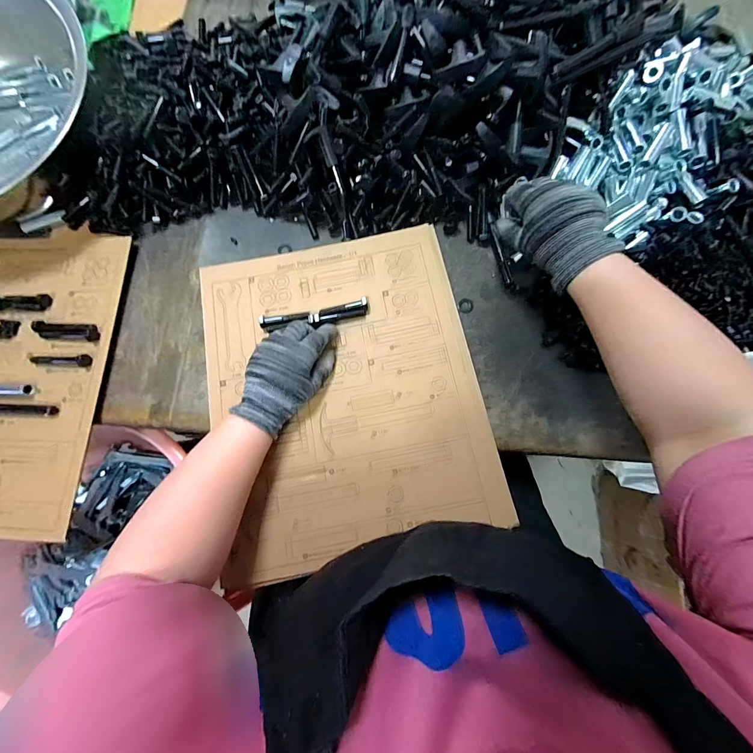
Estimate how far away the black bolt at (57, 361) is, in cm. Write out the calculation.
Opposite edges: (29, 361), (92, 361)
True size ≈ 7.8 cm
Size in the image = 92 − 29 = 63 px
Focal length ≈ 340 px
Depth = focal length × true size / size in the image = 340 × 7.8 / 63 = 42.1 cm
